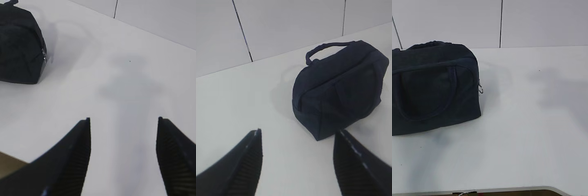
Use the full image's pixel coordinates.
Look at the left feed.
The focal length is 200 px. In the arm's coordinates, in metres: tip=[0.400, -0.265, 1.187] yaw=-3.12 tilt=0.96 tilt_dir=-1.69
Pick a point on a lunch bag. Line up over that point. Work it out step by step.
Lunch bag: at (16, 45)
Going straight down, the gripper lands at: (85, 187)
Error right in the image: about -0.189 m
Error up in the image: about 0.289 m
Image right, in the arm's axes = (cos(yaw), sin(yaw)) = (cos(-3.12), sin(-3.12)) = (-1.000, -0.022)
Image up, in the arm's axes = (-sin(yaw), cos(yaw)) = (0.022, -1.000)
Move = error right * image right + error up * image up = -0.189 * (-1.000, -0.022) + 0.289 * (0.022, -1.000) = (0.195, -0.285) m
Goal = tip + move = (0.400, -0.265) + (0.195, -0.285) = (0.595, -0.550) m
Length of the move = sqrt(0.195^2 + (-0.285)^2) = 0.345 m
Lined up to begin with (within 0.02 m)? 0.345 >= 0.02, so no
